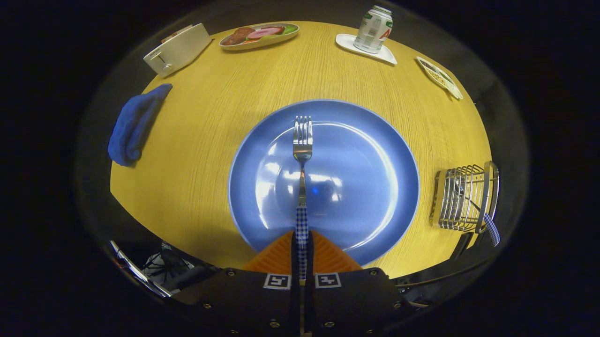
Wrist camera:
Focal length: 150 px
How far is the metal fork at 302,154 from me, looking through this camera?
Looks like 0.153 m.

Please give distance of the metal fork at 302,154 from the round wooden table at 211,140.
The distance is about 0.127 m.

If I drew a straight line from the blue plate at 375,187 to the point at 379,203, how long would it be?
Roughly 0.022 m.

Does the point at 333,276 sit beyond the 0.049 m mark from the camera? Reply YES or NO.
YES.

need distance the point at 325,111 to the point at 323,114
About 0.006 m, straight-line.

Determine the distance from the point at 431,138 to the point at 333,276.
That's roughly 0.258 m.

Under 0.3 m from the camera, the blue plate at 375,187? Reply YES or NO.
YES.

